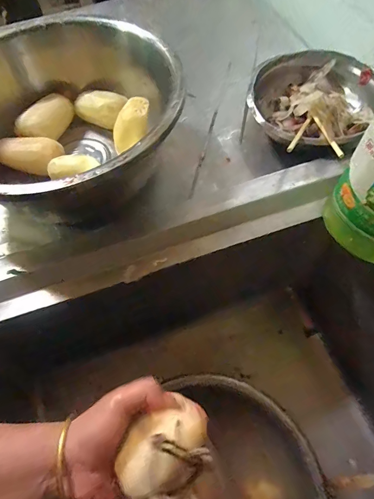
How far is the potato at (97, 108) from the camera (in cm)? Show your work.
Opposite edges: (76, 98), (118, 114)
True size ~ 7.2 cm
Size in pixels = sqrt((118 - 76)**2 + (114 - 98)**2) = 45 px
Focal length ~ 330 px
Depth = focal length * true size / size in pixels = 330 * 7.2 / 45 = 52.8 cm
